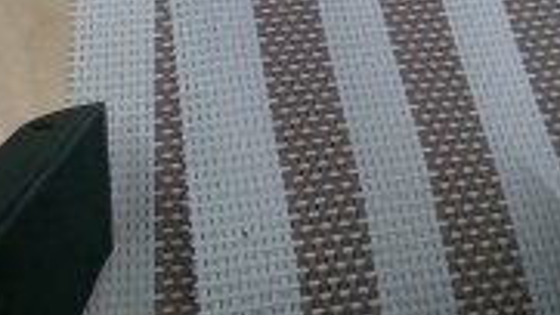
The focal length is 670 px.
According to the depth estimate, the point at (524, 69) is 11.9 centimeters from the camera.
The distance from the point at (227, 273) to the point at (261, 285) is 0.6 centimeters.
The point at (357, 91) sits 11.6 centimeters from the camera.
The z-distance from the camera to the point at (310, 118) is 11.4 centimeters.
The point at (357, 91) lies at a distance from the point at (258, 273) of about 3.5 centimeters.
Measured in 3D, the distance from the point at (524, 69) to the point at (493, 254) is 3.4 centimeters.
